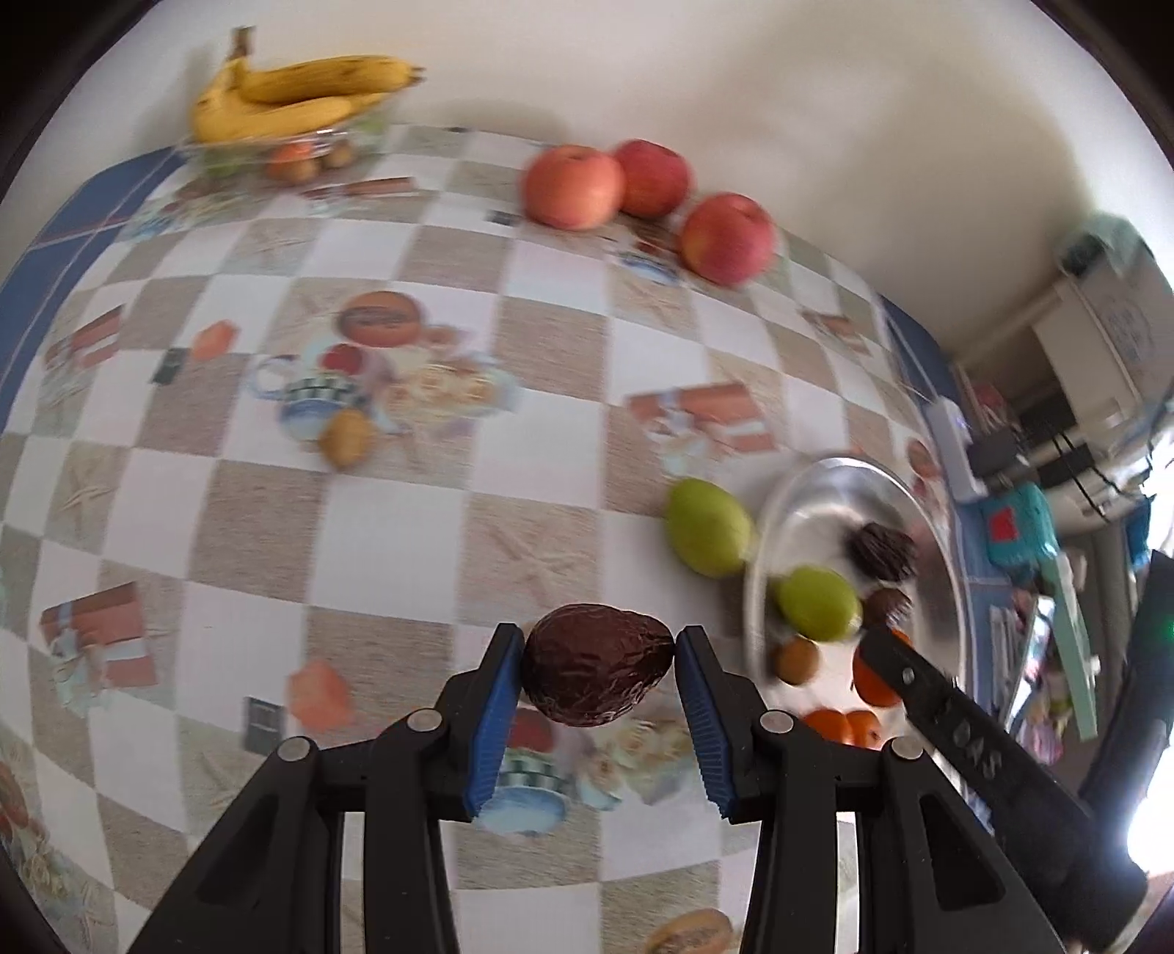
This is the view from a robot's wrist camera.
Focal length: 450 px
(1) Give me the width of the green fruit at (711, 528), please. Round it. Answer in a sentence.
Solution: The physical width of the green fruit at (711, 528) comes out to 5 cm.
(2) How far off is the green fruit at (711, 528) from the orange at (829, 723)? Round it. Answer in a sentence.
Solution: Between the orange at (829, 723) and the green fruit at (711, 528), the distance is 12 cm.
